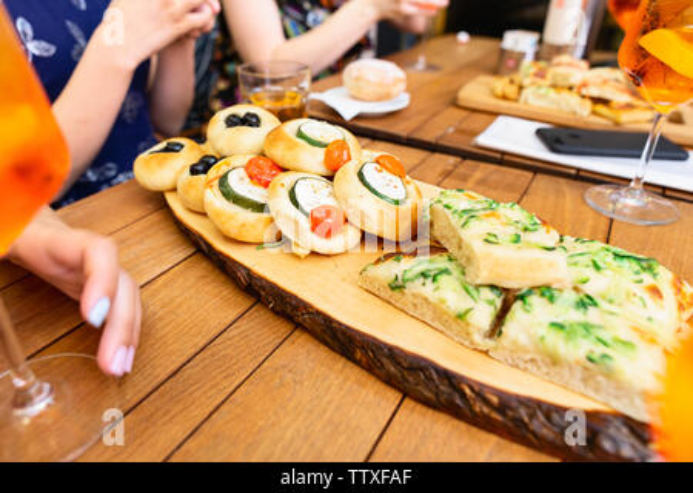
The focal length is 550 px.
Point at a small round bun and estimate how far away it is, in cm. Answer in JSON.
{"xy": [304, 150], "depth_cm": 42.6}
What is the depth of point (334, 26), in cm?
81.5
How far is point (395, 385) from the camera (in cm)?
32.7
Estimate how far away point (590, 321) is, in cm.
30.8
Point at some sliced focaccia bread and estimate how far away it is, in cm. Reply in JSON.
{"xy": [581, 348], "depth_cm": 29.5}
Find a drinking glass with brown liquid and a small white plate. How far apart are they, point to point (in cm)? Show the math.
Drinking glass with brown liquid: pixel (276, 87), depth ≈ 59.5 cm
Small white plate: pixel (359, 105), depth ≈ 64.8 cm
Gap across the image ≈ 9.1 cm
Depth gap = 64.8 - 59.5 = 5.3 cm
Straight-line distance = √(gap across the image² + depth gap²) = √(9.1² + 5.3²) = 10.5 cm
